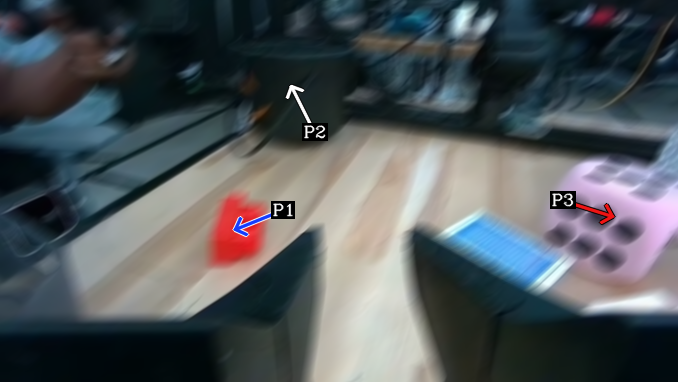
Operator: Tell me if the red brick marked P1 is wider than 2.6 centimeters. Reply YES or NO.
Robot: YES
